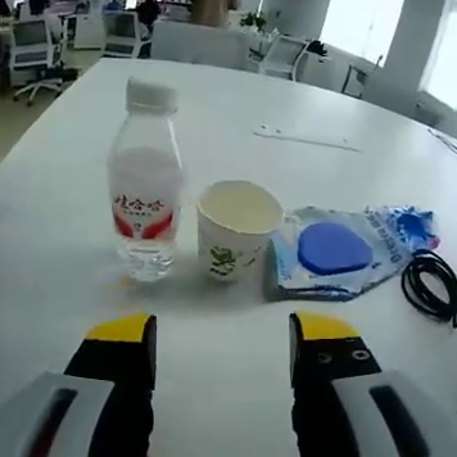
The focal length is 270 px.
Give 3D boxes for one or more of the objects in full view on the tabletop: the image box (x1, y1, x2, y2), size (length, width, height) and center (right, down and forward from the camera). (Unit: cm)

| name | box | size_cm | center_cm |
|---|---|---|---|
| white paper cup | [198, 181, 284, 281] | [6.6, 5.9, 7.9] | [0.3, 1.0, 24.8] |

